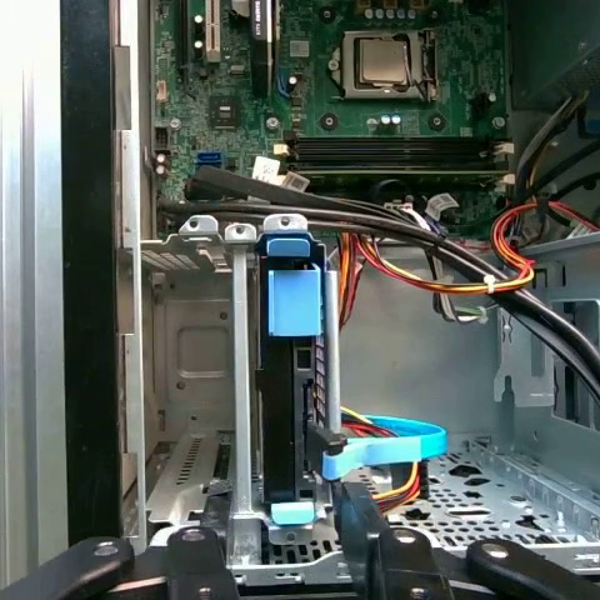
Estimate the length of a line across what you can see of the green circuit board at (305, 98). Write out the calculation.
True size ~ 24.2 cm
Edge pixels: (155, 100), (505, 96)
Size in pixels = sqrt((505 - 155)**2 + (100 - 96)**2) = 350 px
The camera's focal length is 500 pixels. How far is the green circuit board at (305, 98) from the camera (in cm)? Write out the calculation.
Distance = focal length * true size / size in pixels = 500 * 24.2 / 350 = 34.6 cm
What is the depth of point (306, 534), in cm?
19.3
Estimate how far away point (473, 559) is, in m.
0.101
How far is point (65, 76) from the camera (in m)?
0.176
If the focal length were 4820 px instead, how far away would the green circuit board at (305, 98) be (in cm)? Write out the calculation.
Distance = focal length * true size / size in pixels = 4820 * 24.2 / 350 = 333.3 cm
